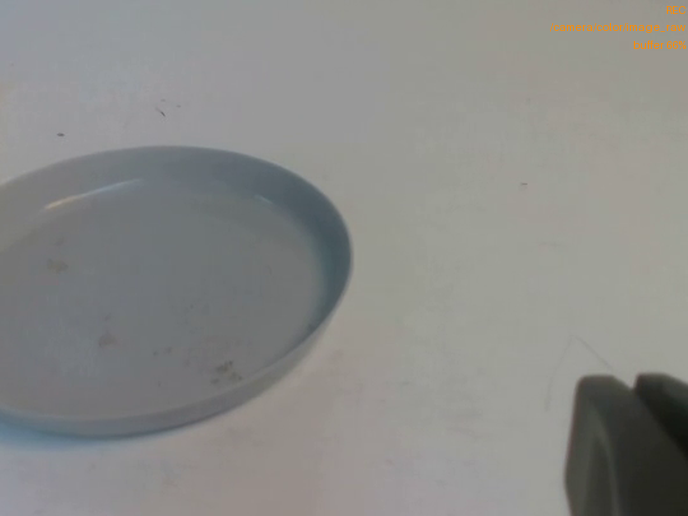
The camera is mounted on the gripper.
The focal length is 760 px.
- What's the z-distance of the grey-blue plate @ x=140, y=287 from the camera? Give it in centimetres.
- 34.9 cm
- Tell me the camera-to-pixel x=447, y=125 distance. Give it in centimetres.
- 49.4 cm
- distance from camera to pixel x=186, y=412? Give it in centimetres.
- 28.8 cm
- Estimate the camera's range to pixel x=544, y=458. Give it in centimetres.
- 29.5 cm
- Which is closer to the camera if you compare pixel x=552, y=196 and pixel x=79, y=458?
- Pixel x=79, y=458
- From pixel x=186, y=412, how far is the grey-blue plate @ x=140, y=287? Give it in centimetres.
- 8.3 cm
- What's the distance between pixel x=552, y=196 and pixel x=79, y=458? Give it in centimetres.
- 28.7 cm
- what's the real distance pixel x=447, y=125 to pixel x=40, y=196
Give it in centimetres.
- 25.0 cm
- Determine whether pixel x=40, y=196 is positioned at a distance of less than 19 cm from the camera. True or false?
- False
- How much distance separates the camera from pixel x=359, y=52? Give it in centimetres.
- 56.9 cm
